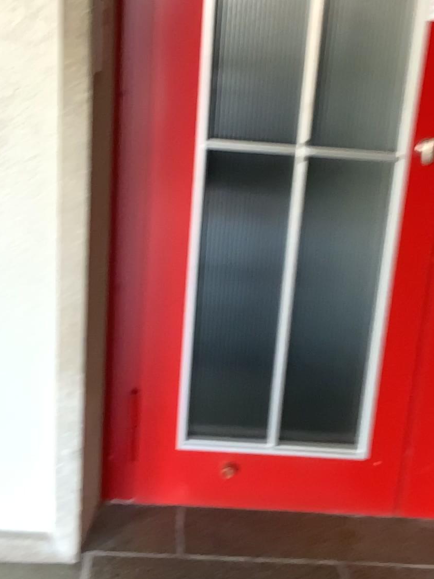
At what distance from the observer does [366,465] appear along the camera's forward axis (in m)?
2.45

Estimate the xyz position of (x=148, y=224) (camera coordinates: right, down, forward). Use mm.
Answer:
(-181, -173, 2213)

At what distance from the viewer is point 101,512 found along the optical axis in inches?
93.6

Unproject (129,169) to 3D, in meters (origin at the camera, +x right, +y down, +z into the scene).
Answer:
(-0.23, -0.31, 2.16)

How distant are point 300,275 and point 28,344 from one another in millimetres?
736

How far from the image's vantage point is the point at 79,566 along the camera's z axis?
2171mm

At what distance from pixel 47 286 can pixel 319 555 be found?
105 centimetres

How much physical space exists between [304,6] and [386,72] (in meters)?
0.27

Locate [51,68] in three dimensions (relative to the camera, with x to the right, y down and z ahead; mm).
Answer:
(-364, -485, 1830)

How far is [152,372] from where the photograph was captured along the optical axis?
234cm

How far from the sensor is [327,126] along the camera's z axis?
2.16 metres

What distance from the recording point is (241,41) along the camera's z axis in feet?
6.92

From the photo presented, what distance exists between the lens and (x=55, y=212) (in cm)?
192

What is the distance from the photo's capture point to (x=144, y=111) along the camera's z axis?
212 centimetres

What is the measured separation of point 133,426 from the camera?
7.82 feet
